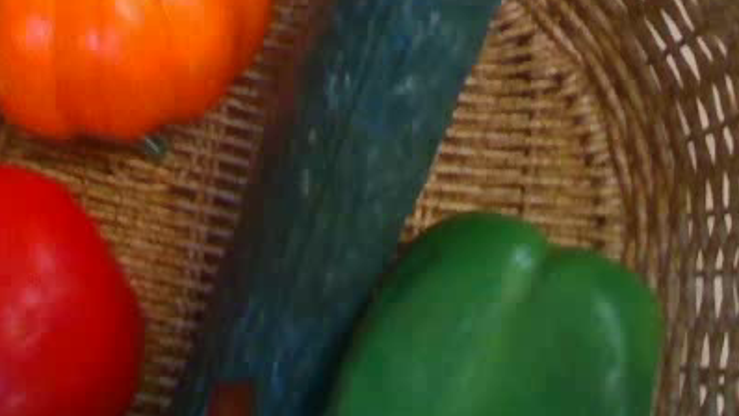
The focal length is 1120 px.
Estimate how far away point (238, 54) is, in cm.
27.6
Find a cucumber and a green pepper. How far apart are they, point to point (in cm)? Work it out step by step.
Cucumber: at (387, 121), depth ≈ 23.8 cm
Green pepper: at (491, 389), depth ≈ 22.6 cm
Offset across the image ≈ 5.8 cm
Depth offset = 23.8 − 22.6 = 1.2 cm
Straight-line distance = √(offset across the image² + depth offset²) = √(5.8² + 1.2²) = 5.9 cm
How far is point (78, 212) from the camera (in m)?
0.263
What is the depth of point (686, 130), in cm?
27.7
